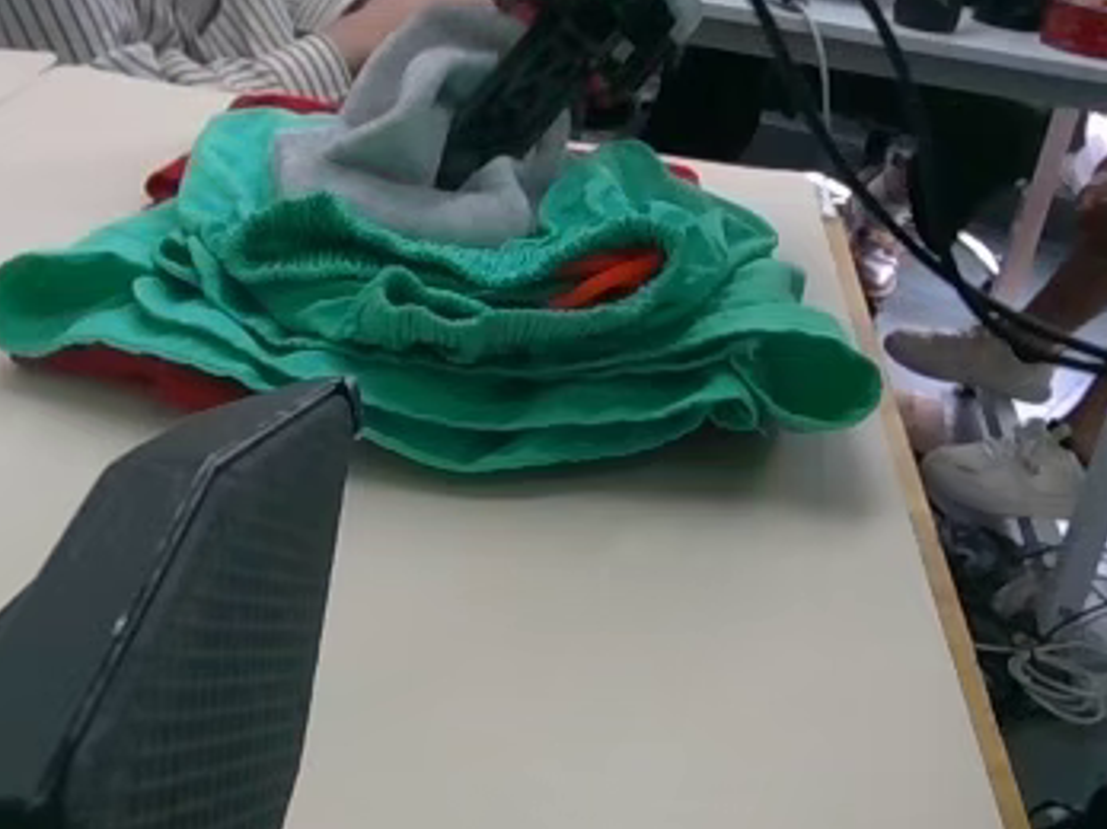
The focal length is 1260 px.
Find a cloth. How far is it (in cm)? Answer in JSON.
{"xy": [250, 288], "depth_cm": 38.6}
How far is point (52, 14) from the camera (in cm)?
83.9
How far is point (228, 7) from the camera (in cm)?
91.9
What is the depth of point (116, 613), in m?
0.06
